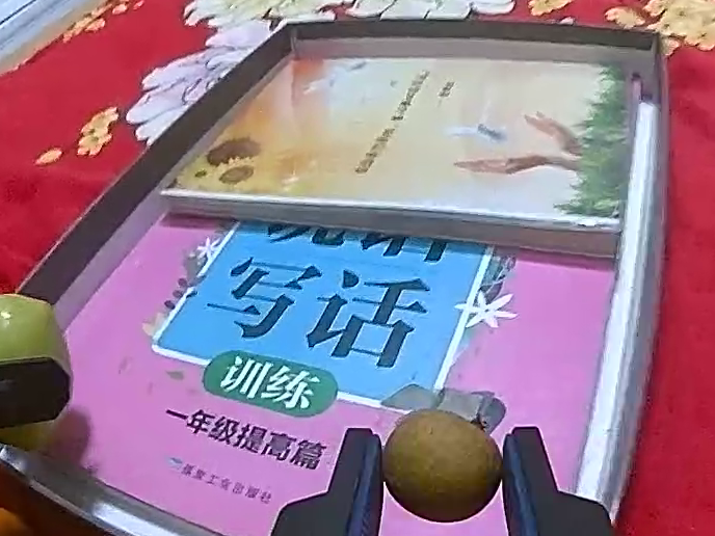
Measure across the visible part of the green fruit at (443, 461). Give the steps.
Physical span ≈ 2.1 cm
Endpoints: (417, 515), (464, 419)
Apparent span = √((464 − 417)² + (515 − 419)²) = 107 px
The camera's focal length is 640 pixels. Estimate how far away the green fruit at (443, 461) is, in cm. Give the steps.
Distance from the camera = focal length × physical span / apparent span = 640 × 2.1 / 107 = 12.6 cm
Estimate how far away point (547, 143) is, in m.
0.276
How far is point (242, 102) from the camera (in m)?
0.335
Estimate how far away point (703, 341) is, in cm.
19.5
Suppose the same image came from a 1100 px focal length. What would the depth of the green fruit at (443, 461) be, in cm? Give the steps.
Distance from the camera = focal length × physical span / apparent span = 1100 × 2.1 / 107 = 21.6 cm
